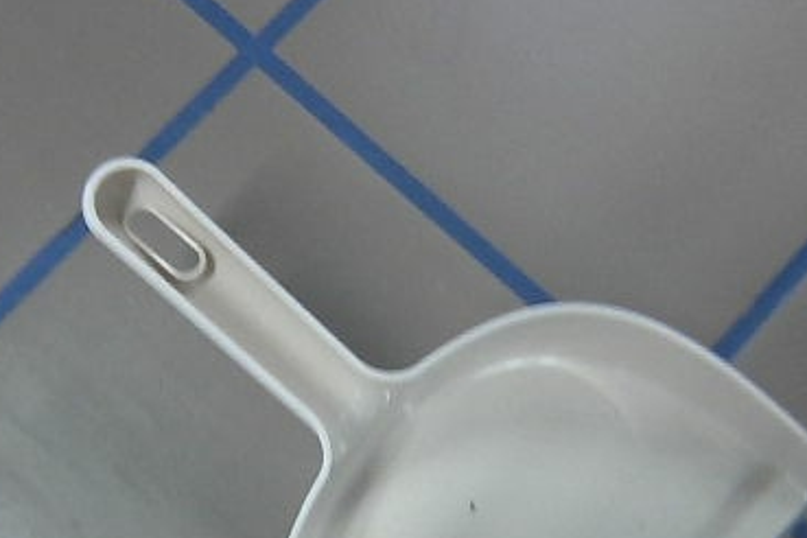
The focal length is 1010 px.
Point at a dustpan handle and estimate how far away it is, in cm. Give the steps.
Position in the image: (143, 219)
Opposite edges: (94, 172), (364, 424)
Size in the image = √((364 − 94)² + (424 − 172)²) = 369 px
Physical size ≈ 15.8 cm
Distance = focal length × physical size / size in the image = 1010 × 15.8 / 369 = 43.2 cm
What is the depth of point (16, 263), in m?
0.433
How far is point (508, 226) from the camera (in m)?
0.444
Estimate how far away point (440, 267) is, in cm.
44.1
